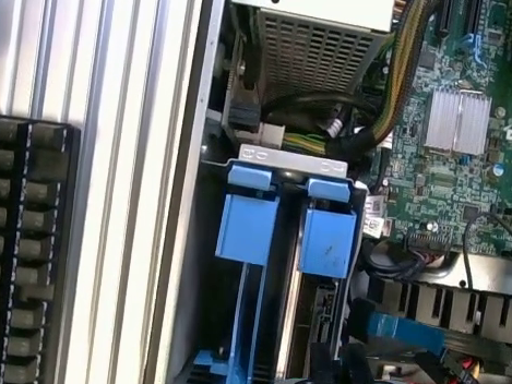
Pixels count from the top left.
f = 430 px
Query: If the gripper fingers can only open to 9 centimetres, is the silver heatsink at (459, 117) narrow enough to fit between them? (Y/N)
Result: Y
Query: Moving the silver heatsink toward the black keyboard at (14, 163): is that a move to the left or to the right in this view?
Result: Left
